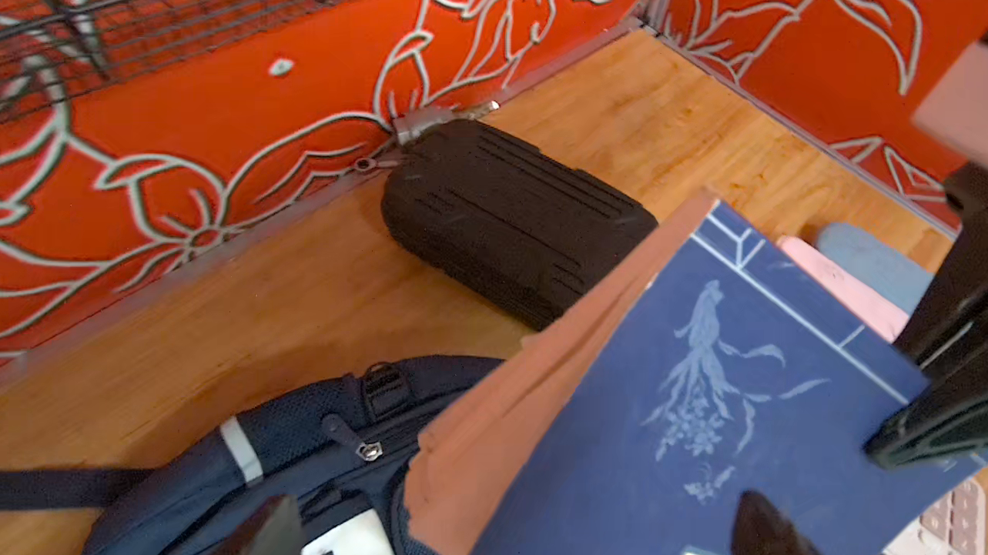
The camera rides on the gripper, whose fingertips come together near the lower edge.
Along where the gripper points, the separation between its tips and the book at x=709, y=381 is 4.5 cm.
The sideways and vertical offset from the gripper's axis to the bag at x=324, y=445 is 12.6 cm to the left and 19.9 cm down.
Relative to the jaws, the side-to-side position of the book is 5.4 cm to the right.
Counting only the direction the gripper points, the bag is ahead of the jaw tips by 19.6 cm.
